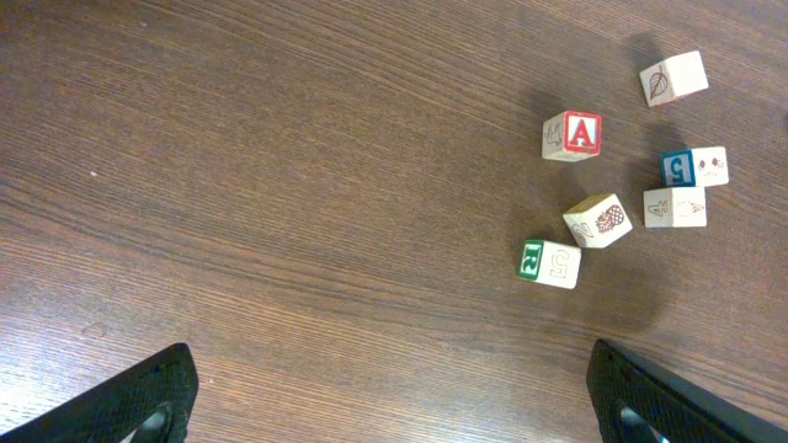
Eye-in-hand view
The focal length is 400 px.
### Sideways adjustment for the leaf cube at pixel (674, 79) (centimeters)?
Right: 22.0cm

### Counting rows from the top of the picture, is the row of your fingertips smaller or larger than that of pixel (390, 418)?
Smaller

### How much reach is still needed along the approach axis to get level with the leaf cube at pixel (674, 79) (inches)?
10.2in

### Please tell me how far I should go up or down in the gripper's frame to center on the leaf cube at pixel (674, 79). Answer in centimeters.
Up: 3.6cm

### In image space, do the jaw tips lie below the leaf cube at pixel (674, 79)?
Yes

